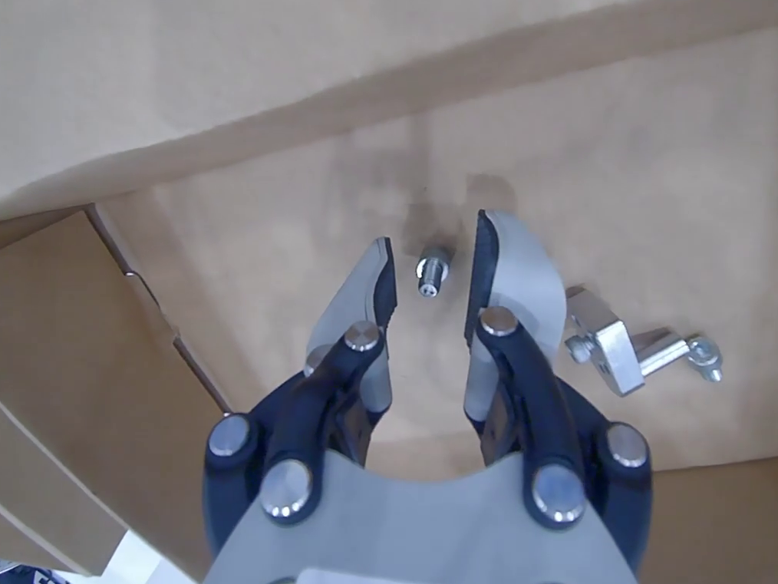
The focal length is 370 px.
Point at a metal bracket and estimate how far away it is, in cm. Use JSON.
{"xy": [617, 351], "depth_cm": 12.4}
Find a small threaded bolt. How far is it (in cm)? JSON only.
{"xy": [431, 276], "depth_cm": 13.2}
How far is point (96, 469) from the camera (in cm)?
12.5
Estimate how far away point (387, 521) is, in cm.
5.4
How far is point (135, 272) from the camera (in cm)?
15.6
